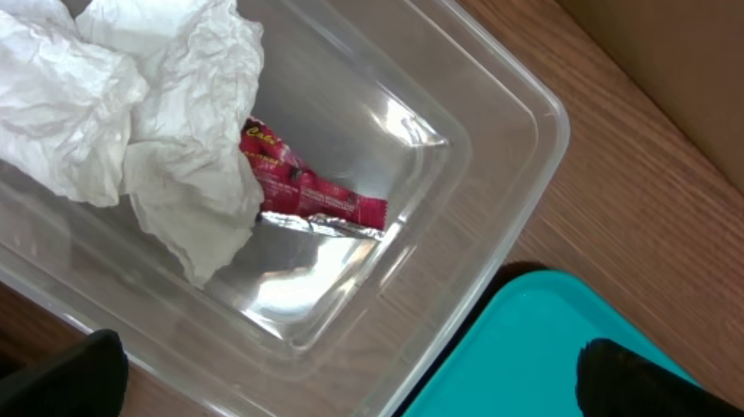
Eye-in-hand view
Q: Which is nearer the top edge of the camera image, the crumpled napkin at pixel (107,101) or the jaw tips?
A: the crumpled napkin at pixel (107,101)
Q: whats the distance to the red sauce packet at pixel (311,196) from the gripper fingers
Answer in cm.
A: ~16.4 cm
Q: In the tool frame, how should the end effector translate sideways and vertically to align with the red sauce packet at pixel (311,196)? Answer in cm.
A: 2.2 cm left / 4.3 cm down
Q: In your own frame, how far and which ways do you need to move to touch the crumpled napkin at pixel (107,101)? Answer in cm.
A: 11.8 cm left / 1.1 cm up / 15.2 cm forward
